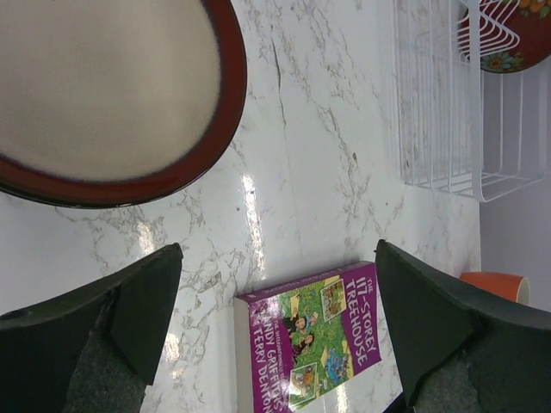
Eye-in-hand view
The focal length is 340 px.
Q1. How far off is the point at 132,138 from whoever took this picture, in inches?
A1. about 8.7 inches

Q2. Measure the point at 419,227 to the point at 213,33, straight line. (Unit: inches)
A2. about 17.1 inches

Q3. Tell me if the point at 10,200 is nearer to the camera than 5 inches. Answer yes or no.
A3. no

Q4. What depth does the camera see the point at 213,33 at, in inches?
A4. about 9.9 inches

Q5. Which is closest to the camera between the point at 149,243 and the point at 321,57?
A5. the point at 149,243

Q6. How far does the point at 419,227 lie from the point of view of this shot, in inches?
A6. about 21.5 inches

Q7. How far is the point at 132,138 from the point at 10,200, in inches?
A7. about 3.3 inches

